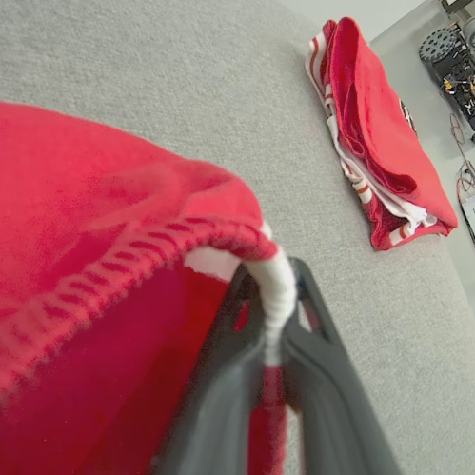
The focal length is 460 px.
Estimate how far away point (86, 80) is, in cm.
20.4
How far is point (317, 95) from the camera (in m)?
0.391
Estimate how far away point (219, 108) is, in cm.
27.2
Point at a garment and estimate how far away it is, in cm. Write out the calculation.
Position in the image: (383, 159)
Opposite edges: (329, 21), (416, 236)
Size in the image = √((416 - 329)² + (236 - 21)²) = 232 px
Real size ≈ 18.9 cm
Distance = focal length · real size / size in the image = 460 · 18.9 / 232 = 37.5 cm
